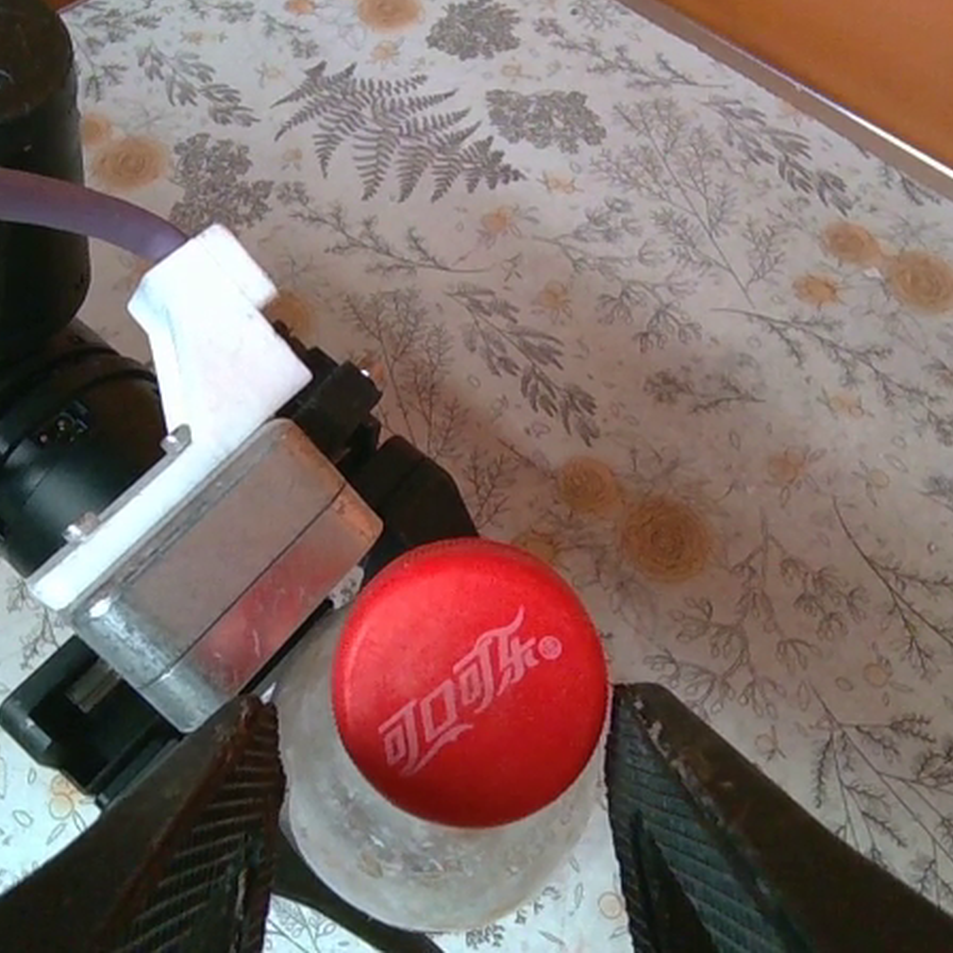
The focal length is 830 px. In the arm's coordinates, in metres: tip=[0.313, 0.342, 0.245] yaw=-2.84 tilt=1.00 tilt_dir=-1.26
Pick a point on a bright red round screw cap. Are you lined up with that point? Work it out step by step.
Bright red round screw cap: pixel (469, 681)
Where the gripper would land if it went straight down: (446, 727)
Error right in the picture ≈ 0.002 m
Error up in the picture ≈ 0.000 m
Picture right, in the arm's axes = (cos(yaw), sin(yaw)) = (cos(-2.84), sin(-2.84)) = (-0.955, -0.297)
Picture up, in the arm's axes = (-sin(yaw), cos(yaw)) = (0.297, -0.955)
Move = error right × picture right + error up × picture up = 0.002 × (-0.955, -0.297) + 0.000 × (0.297, -0.955) = (-0.002, -0.001) m
Target = tip + move = (0.313, 0.342) + (-0.002, -0.001) = (0.311, 0.341) m
Length of the move = √((-0.002)² + (-0.001)²) = 0.002 m
Lined up (within 0.02 m)? 0.002 < 0.02, so yes
